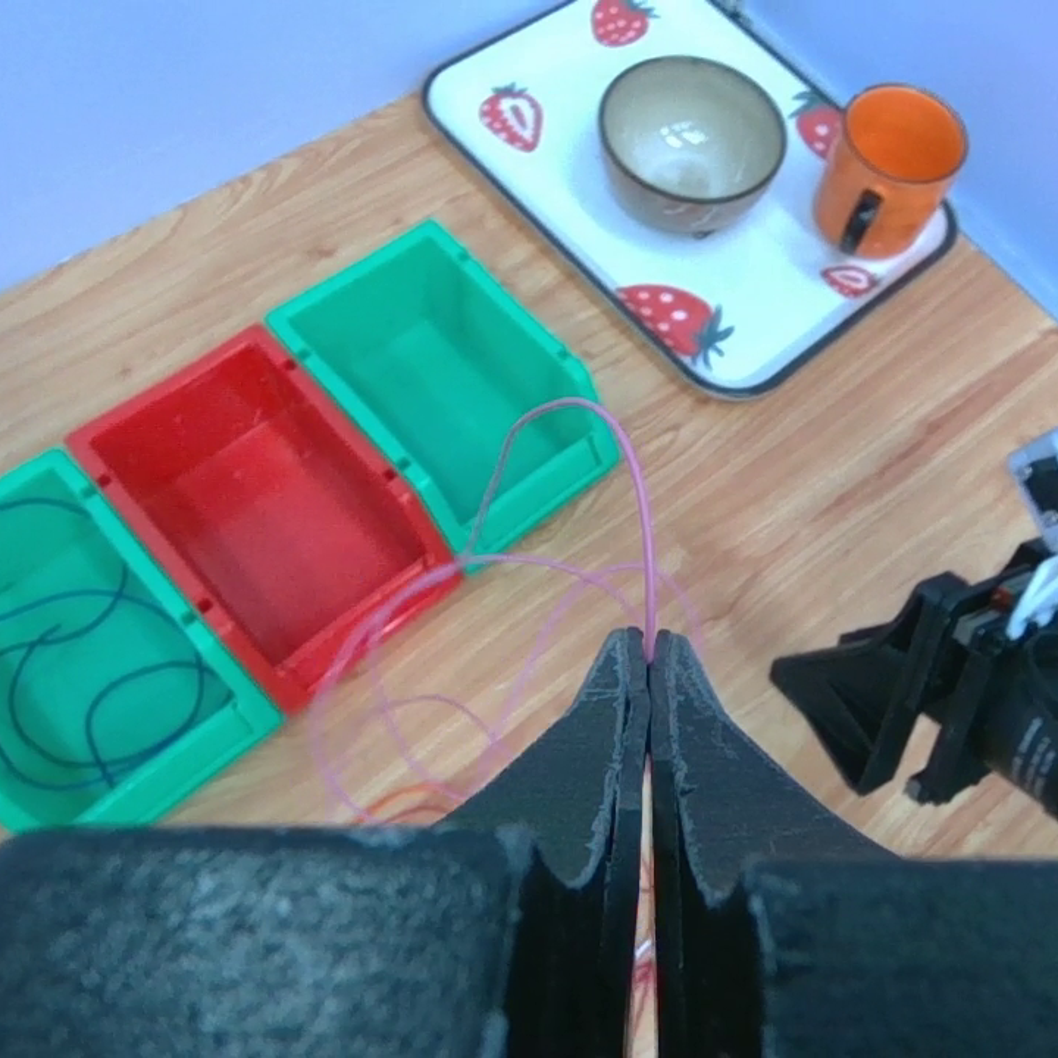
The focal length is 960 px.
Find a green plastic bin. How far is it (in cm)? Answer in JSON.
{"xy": [77, 688], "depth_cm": 51.9}
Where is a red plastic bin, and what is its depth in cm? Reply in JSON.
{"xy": [266, 504], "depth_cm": 57.3}
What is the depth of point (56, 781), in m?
0.50
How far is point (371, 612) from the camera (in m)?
0.52
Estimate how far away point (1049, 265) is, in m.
0.76
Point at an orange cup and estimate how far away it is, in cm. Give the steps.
Location: (900, 152)
Edge pixels: (861, 256), (920, 90)
Size in pixels = √((920 - 861)² + (256 - 90)²) = 176 px
Real size ≈ 11.6 cm
Depth = focal length · real size / size in pixels = 960 · 11.6 / 176 = 63.3 cm
